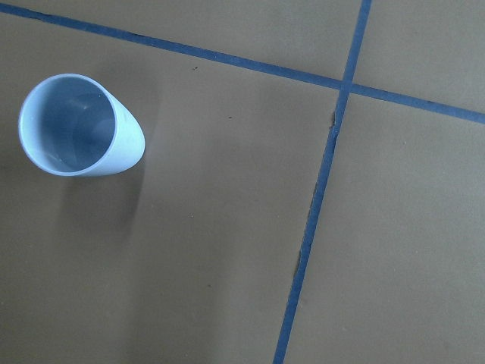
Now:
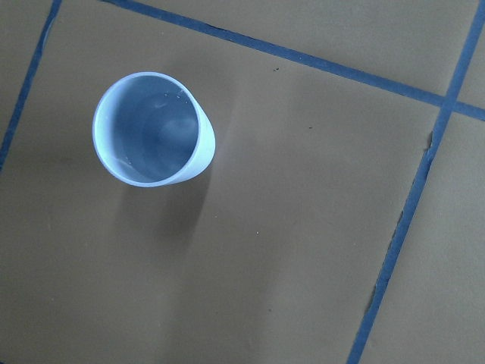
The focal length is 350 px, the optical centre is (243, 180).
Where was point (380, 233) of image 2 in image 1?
[300, 204]
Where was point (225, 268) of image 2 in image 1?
[165, 252]
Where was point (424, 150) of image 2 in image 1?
[330, 128]
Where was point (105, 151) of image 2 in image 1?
[33, 147]
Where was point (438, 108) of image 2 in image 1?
[337, 91]
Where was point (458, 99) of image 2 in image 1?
[353, 82]
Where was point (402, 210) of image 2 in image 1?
[316, 182]
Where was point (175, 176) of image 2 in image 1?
[97, 163]
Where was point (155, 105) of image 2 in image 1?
[83, 107]
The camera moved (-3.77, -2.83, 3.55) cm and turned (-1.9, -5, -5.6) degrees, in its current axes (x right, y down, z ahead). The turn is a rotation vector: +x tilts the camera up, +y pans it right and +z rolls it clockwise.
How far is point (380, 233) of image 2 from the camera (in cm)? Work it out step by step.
In image 1: (300, 204)
Lens distortion: small
Corrected for the turn = (300, 204) rotated by (1.9, 5, 5.6) degrees = (330, 200)
Shift in x = 330 - 380 = -50 px
Pixels from centre = 330 - 243 = 87 px
Depth = (focal length * move right - pixels from centre * move ahead) / shift = (350 * (-3.77) - 87 * 3.55) / (-50) = (-1319.5 - 308.85) / (-50) = -1628.35 / (-50) = 32.6 cm
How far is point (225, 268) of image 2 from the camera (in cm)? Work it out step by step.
In image 1: (165, 252)
Lens distortion: small
Corrected for the turn = (165, 252) rotated by (1.9, 5, 5.6) degrees = (191, 233)
Shift in y = 233 - 268 = -35 px
Pixels from centre = 233 - 180 = 53 px
Depth = (focal length * move down - pixels from centre * move ahead) / shift = (350 * (-2.83) - 53 * 3.55) / (-35) = (-990.5 - 188.15) / (-35) = -1178.65 / (-35) = 33.7 cm
